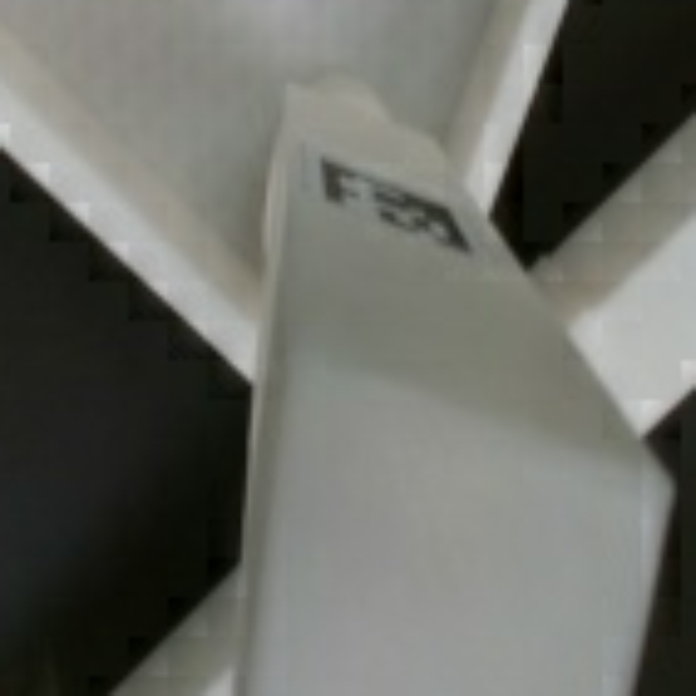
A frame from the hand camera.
Which one is less deep in the scene, the surface at (333, 12) or the surface at (545, 570)?
Answer:
the surface at (545, 570)
What's the depth to the surface at (486, 313)?
Answer:
8.5 centimeters
I want to know how far the surface at (486, 313) is from the surface at (51, 273).
Answer:
13.4 centimeters
What's the distance to the surface at (51, 273) from the camera position?
Answer:
18.7 centimeters
please estimate depth for the surface at (446, 41)
Answer:
18.5 centimeters
Tell me the distance between the surface at (451, 150) and the surface at (333, 12).
Answer:
3.3 centimeters
quick q: the surface at (451, 150) under 7 centimeters from the cam? Yes or no?
Answer:
no
From this vantage point, how far off is the surface at (180, 555)?
Answer:
20.1 centimeters
